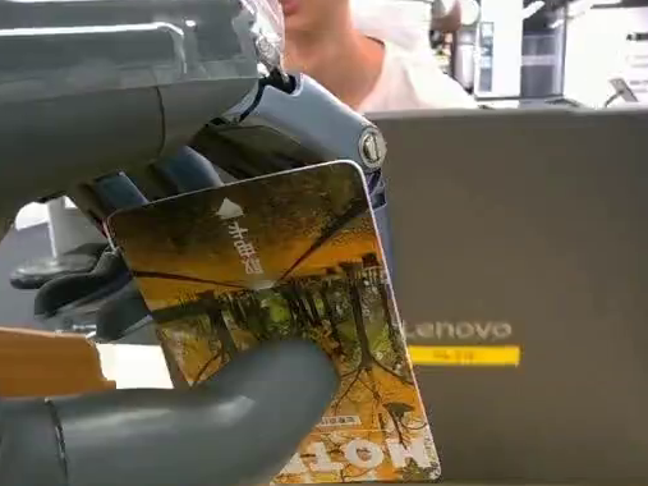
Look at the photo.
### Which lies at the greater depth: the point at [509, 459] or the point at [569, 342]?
the point at [509, 459]

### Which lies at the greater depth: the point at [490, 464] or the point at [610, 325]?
the point at [490, 464]

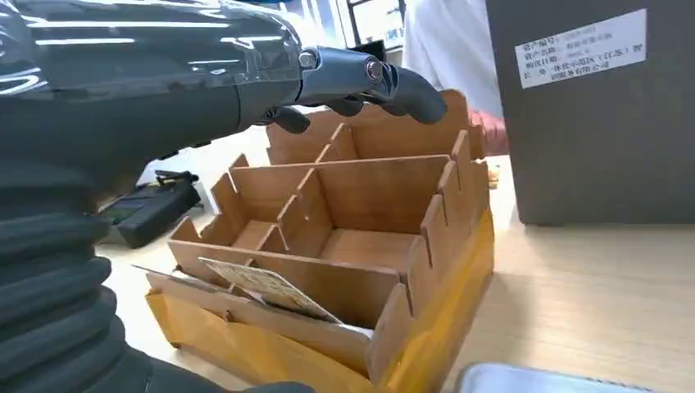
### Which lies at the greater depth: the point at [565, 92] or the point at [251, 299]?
the point at [565, 92]

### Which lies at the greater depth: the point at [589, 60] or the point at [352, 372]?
the point at [589, 60]

